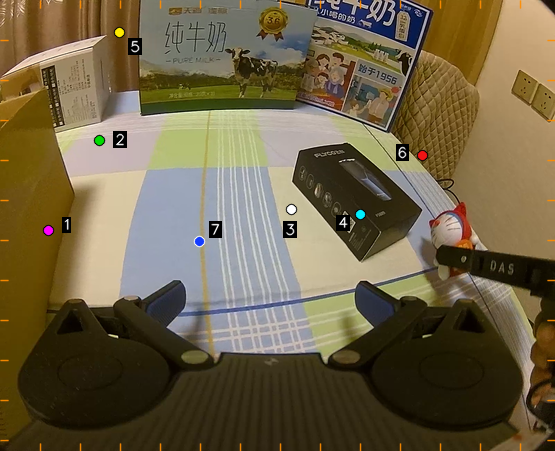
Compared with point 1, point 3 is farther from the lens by 10.6 centimeters.
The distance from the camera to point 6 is 65.6 centimeters.
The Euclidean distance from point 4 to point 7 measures 14.7 centimeters.
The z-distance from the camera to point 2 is 30.0 centimeters.
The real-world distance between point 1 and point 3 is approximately 24.0 centimeters.
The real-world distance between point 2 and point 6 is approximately 78.6 centimeters.
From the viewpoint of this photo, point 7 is 22.1 centimeters away.
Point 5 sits 83.2 centimeters from the camera.
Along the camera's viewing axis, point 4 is 22.6 centimeters out.
